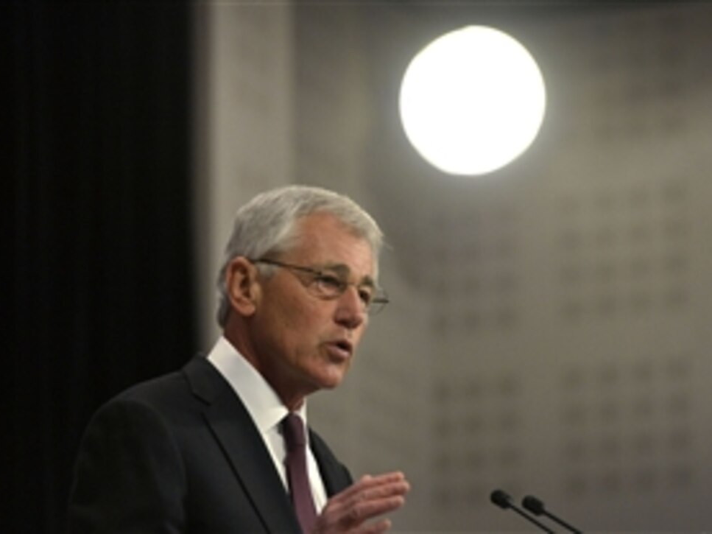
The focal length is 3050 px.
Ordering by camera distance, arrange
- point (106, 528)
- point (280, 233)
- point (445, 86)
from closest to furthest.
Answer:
point (106, 528) → point (280, 233) → point (445, 86)

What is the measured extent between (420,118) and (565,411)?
2.40 meters

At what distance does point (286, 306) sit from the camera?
5184mm

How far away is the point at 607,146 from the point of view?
14.5 metres

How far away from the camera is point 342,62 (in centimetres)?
1365

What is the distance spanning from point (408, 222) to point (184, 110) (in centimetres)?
547

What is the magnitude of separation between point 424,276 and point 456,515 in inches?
49.9

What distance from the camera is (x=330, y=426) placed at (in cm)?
1233

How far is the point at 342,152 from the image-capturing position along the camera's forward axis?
1341 cm

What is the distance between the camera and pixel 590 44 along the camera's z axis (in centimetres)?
1482

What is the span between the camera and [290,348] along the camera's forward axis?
5117mm

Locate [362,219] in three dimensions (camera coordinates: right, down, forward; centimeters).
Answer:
(1, -8, 535)

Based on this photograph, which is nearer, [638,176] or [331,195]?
[331,195]

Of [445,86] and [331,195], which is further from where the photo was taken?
[445,86]

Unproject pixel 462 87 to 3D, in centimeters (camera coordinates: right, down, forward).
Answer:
(41, -70, 1187)

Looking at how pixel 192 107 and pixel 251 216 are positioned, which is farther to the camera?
pixel 192 107

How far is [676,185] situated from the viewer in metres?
14.1

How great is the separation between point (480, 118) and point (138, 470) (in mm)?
7411

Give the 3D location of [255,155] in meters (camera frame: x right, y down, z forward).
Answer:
(-0.36, -0.39, 10.82)

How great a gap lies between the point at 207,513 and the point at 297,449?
461 mm

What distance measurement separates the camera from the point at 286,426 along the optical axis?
5.09 meters

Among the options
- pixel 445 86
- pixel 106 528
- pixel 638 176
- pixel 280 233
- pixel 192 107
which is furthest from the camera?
pixel 638 176

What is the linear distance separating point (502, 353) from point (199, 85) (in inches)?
208
